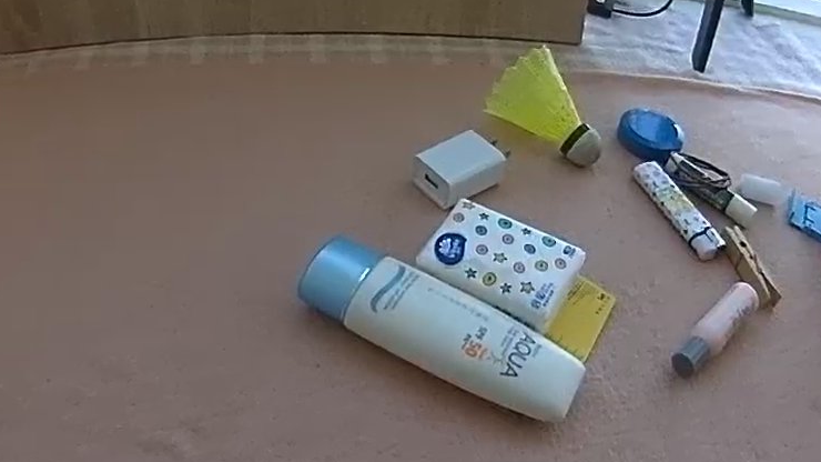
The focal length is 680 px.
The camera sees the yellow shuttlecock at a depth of 420 millimetres.
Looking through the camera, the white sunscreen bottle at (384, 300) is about 325 millimetres away.
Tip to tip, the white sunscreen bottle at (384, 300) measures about 144 millimetres.
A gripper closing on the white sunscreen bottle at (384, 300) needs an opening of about 42 millimetres.
